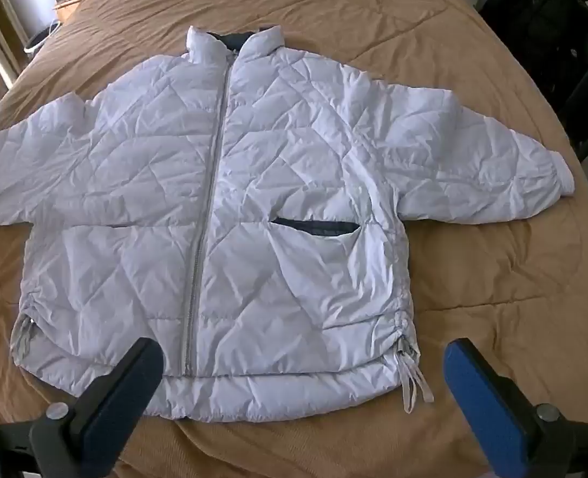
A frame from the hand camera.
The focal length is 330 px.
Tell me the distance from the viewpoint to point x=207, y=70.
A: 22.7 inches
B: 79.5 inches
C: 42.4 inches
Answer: A
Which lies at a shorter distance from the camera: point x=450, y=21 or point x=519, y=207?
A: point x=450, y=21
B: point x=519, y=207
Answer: B
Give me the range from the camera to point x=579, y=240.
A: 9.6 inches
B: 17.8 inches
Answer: B
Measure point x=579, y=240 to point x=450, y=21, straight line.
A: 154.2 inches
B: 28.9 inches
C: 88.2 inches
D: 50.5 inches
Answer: B
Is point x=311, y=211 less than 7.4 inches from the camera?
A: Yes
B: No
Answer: B
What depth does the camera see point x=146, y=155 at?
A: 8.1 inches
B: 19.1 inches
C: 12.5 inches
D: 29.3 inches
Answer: B
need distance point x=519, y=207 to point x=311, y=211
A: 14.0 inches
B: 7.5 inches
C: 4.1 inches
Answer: A
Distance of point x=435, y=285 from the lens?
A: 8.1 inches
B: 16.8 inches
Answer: B
